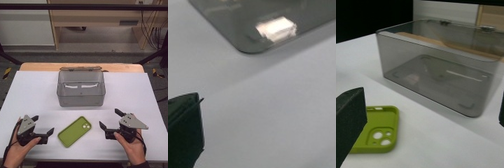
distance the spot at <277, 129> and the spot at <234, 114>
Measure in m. 0.037 metres
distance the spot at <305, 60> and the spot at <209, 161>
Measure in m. 0.125 metres
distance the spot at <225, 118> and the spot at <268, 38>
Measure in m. 0.091 metres
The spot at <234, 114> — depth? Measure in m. 0.192 metres
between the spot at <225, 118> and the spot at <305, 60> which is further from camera The spot at <305, 60>
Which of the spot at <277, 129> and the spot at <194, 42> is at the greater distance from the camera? The spot at <194, 42>
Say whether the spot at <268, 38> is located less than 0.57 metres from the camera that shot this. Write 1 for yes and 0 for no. 1
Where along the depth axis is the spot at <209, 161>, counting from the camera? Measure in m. 0.166 metres
